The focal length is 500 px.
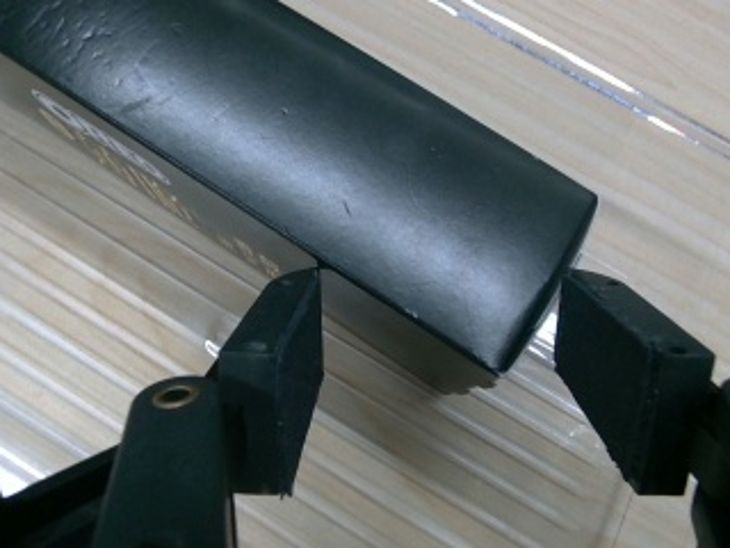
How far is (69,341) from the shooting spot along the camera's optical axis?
0.152 metres

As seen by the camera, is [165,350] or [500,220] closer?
[500,220]

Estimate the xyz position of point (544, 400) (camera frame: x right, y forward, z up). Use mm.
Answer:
(57, 153, -40)

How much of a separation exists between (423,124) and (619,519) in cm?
13.0

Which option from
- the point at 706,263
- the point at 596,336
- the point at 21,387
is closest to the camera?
the point at 596,336

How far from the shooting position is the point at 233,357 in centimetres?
7.0

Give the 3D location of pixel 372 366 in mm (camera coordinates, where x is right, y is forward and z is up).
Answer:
(3, 153, -28)

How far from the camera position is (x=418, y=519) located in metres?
0.141

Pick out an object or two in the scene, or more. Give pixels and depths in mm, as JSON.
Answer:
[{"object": "black box", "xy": [293, 147], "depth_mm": 106}]

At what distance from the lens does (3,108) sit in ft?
0.570

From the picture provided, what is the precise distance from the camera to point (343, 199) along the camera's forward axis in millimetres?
104

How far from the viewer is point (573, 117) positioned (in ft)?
0.615

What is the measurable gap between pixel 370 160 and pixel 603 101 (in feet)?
0.464

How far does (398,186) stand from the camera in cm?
9.4

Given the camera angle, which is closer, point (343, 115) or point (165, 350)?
point (343, 115)

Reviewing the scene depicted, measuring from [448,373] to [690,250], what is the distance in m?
0.114

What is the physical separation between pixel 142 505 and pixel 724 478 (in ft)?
0.230

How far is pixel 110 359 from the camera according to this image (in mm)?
151
